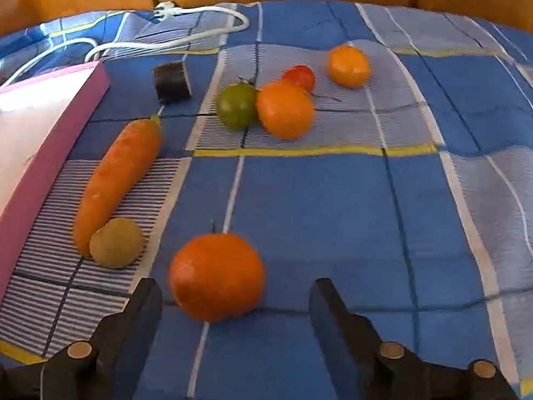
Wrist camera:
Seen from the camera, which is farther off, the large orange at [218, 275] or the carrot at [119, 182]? carrot
